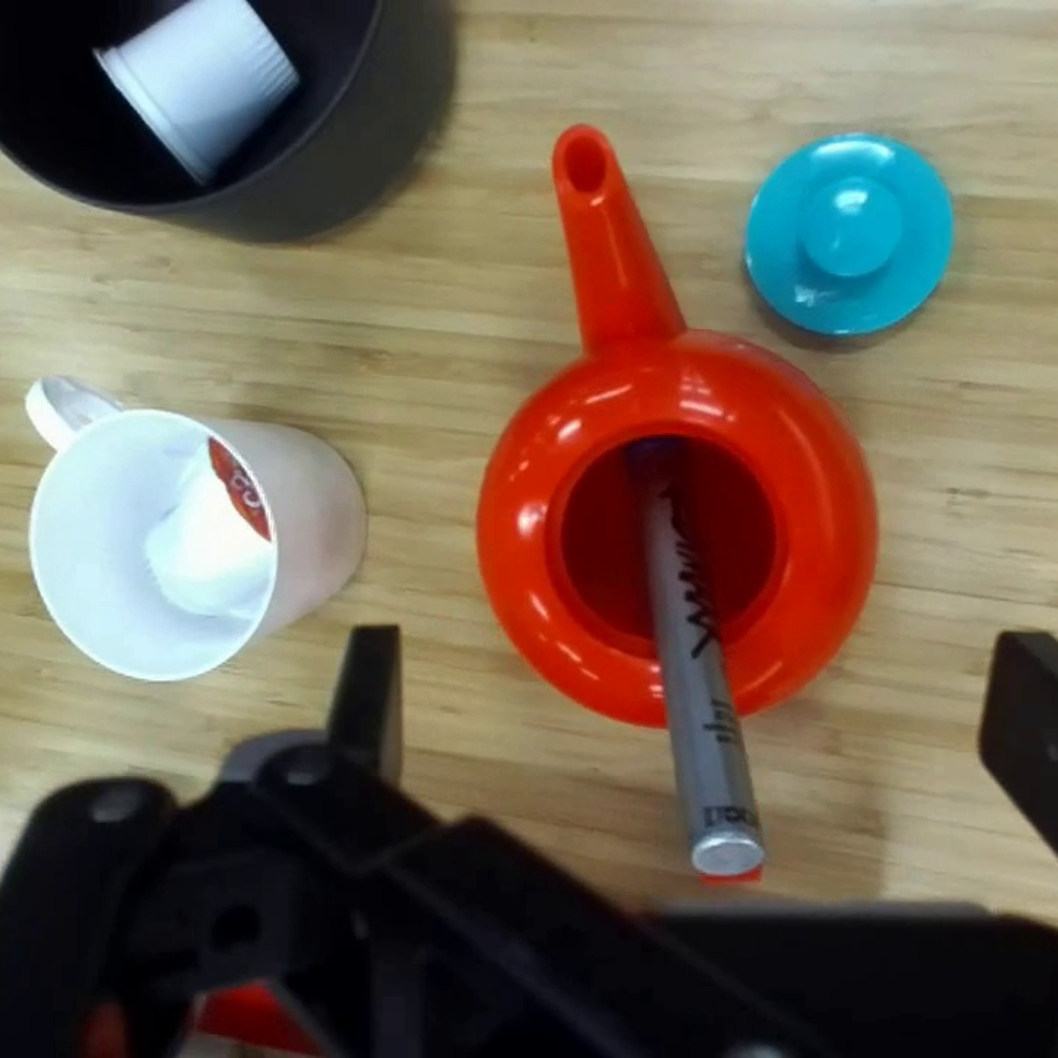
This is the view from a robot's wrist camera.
Wedging a spacer between the white cup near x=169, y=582 and the turquoise lid, should it be placed just left or right of the white cup in the image?
1: left
2: right
-> 2: right
If I'm facing the camera, should I look to my left or right of the white cup to find the turquoise lid?
1: right
2: left
-> 2: left
